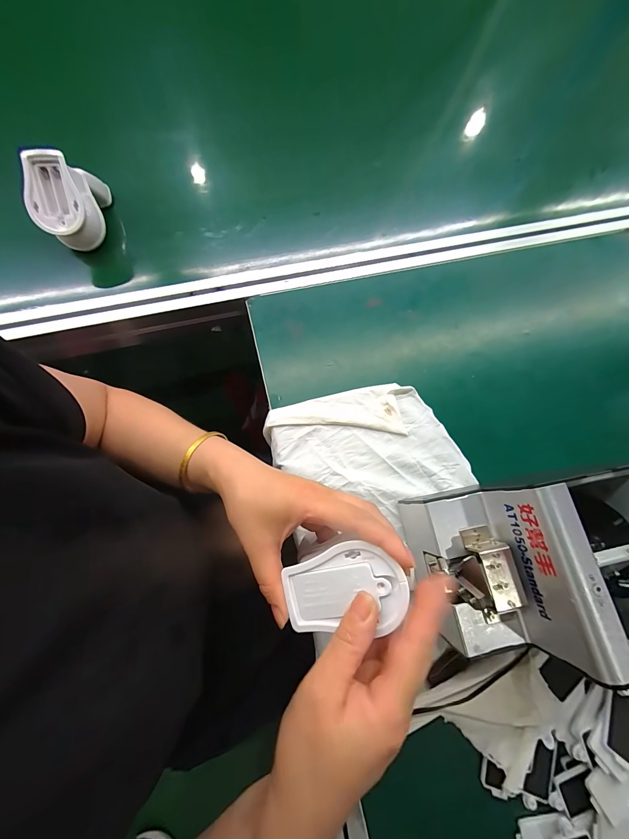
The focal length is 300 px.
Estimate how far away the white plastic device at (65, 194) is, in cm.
39.1
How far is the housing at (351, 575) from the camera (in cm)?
22.0
